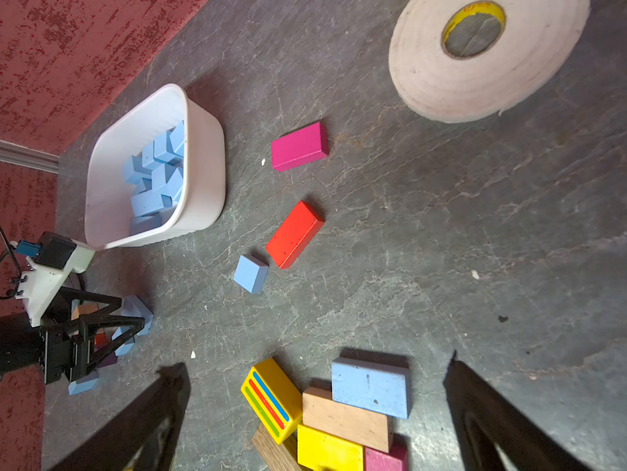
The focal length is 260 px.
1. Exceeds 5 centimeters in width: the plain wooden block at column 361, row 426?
No.
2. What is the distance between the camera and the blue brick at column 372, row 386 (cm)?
20.0
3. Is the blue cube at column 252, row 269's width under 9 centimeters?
Yes.
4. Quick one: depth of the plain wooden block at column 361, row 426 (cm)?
20.3
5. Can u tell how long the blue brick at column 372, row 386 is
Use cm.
6.1
